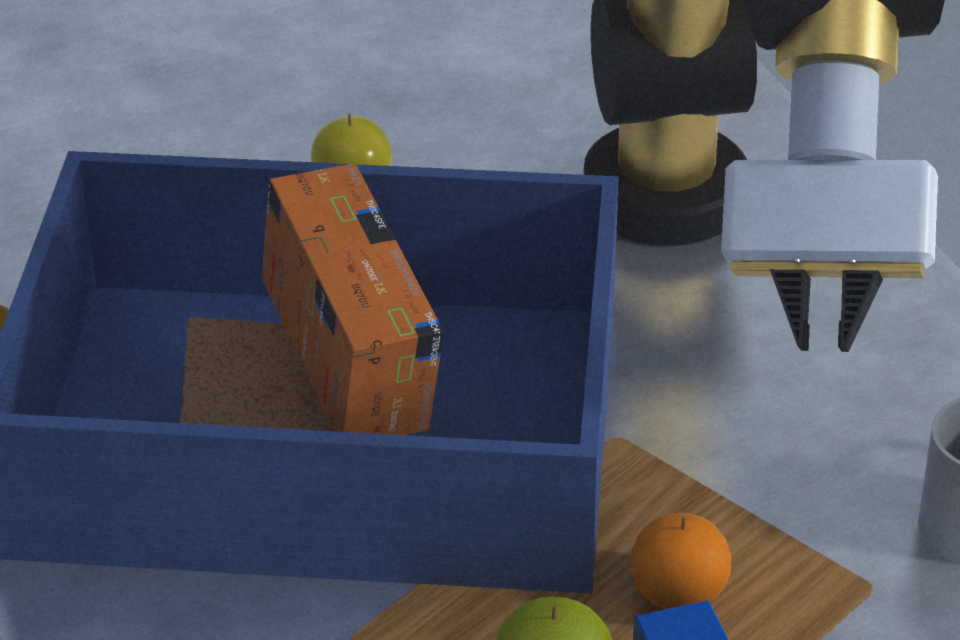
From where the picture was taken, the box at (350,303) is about 1.58m away.
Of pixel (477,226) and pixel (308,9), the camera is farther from pixel (308,9).
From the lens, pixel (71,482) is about 1.62m away.
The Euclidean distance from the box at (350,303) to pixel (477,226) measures 0.26m.
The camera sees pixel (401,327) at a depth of 1.57m.
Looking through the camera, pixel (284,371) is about 1.66m away.
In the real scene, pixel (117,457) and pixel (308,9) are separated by 0.70m, point to point.
